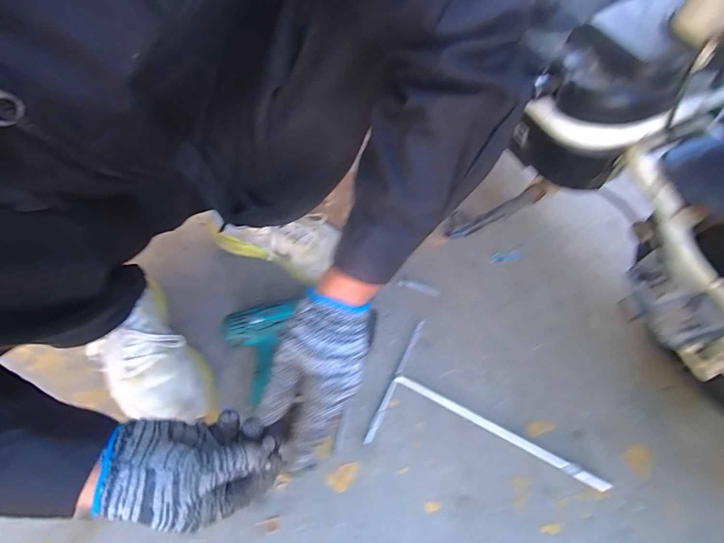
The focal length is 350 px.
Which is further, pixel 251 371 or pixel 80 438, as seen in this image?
pixel 251 371

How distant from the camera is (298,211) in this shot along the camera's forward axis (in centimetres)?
47.9

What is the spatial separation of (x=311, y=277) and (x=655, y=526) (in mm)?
539

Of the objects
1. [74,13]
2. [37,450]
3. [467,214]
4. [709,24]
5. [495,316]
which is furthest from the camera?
[467,214]

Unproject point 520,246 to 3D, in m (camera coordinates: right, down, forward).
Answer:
(0.290, -0.045, 0.645)

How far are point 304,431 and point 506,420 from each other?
0.32m

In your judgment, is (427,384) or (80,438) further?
(427,384)

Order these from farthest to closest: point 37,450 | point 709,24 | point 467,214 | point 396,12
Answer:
1. point 467,214
2. point 709,24
3. point 37,450
4. point 396,12

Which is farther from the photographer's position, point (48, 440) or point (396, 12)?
point (48, 440)

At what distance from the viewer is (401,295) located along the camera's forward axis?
0.59 metres

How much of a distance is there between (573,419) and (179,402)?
524 millimetres

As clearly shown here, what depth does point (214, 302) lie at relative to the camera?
0.60 metres

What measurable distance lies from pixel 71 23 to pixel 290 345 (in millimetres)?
241

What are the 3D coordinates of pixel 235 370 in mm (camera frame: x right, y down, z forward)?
(-186, 146, 520)

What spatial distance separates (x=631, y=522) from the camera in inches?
16.75

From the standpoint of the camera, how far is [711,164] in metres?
0.37

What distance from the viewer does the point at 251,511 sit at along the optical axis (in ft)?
1.38

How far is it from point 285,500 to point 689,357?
20.49 inches

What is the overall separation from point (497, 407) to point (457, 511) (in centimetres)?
14.2

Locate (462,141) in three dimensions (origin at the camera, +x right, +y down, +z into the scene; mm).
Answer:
(74, -96, 259)

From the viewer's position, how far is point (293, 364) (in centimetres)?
30.7

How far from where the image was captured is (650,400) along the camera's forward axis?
0.50 meters

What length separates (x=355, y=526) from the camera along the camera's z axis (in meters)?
0.42
